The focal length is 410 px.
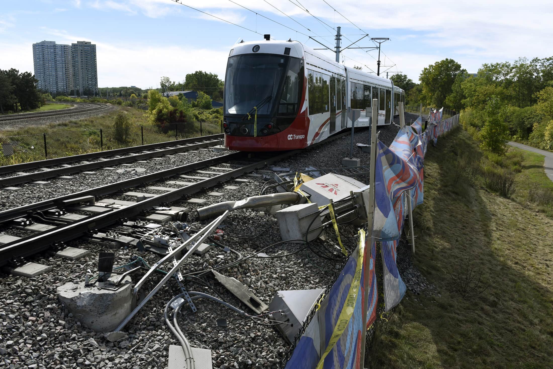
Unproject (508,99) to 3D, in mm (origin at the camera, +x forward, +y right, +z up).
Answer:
(77562, 43533, 15920)

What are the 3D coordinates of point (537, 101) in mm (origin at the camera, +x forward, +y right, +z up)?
(68000, 43053, 13751)

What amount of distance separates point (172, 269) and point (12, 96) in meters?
56.3

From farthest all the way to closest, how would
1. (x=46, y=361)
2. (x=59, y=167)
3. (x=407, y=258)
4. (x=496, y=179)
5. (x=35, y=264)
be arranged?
(x=496, y=179), (x=59, y=167), (x=407, y=258), (x=35, y=264), (x=46, y=361)

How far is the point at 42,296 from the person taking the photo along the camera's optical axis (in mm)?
4301

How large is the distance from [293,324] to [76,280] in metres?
2.42

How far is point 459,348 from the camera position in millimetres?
6000

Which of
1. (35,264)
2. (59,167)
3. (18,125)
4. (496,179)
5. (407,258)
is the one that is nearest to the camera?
(35,264)

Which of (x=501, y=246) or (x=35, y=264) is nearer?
(x=35, y=264)

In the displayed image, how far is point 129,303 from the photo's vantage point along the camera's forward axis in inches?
165

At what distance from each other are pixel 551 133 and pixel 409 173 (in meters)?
50.7

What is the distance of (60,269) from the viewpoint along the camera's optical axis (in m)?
4.97

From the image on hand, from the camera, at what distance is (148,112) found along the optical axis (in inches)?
1314

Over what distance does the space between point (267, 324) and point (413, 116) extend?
53.8 m

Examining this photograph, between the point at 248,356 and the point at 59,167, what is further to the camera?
the point at 59,167

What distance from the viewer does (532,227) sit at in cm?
1605

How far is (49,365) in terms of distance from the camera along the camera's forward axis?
3391 millimetres

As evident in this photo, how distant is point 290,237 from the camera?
6.45m

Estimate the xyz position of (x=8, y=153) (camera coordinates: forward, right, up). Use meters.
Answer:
(15.32, -9.94, 1.14)

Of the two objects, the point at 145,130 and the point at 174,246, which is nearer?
the point at 174,246

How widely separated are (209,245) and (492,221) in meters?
12.9

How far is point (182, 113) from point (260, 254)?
27266mm

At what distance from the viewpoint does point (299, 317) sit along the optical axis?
4.16 metres
